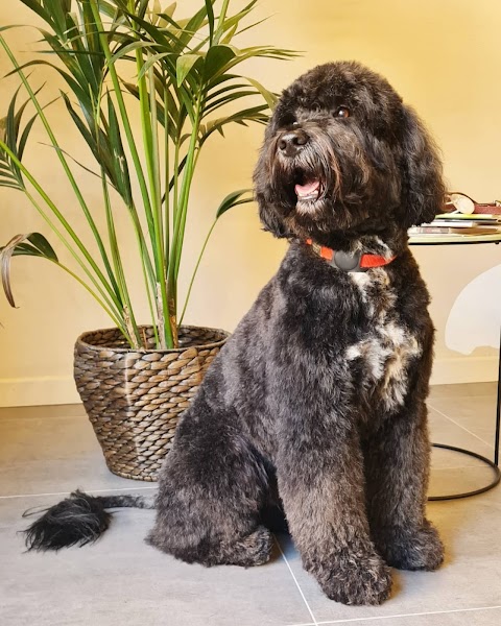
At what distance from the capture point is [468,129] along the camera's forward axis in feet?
11.0

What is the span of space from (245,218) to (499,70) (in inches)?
48.5

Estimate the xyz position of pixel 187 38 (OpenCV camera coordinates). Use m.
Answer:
(-0.19, -0.83, 2.41)

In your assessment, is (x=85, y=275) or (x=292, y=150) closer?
(x=292, y=150)

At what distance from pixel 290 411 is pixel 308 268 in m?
0.30

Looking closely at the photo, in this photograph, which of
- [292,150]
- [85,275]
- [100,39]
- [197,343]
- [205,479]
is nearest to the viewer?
[292,150]

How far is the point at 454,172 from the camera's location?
11.1 feet

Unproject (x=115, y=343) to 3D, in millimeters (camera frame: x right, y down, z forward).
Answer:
(-441, 100, 2596)

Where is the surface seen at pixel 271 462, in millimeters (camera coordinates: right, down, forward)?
(48, 337, 1793)

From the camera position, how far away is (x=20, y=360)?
10.5ft

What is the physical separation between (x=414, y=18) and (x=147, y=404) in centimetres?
195

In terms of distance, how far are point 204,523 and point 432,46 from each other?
7.50 ft

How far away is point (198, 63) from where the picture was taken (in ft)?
6.81

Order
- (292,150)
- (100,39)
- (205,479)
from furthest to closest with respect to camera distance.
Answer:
(100,39), (205,479), (292,150)

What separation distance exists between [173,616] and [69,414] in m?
1.56

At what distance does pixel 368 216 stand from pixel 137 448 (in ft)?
3.87

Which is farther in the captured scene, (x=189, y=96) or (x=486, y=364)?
(x=486, y=364)

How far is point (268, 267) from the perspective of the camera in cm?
327

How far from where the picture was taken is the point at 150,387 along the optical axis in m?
2.31

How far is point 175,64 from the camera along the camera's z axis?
205 centimetres

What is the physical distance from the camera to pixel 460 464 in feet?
8.38

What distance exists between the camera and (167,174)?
249cm

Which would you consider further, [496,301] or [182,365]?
[496,301]
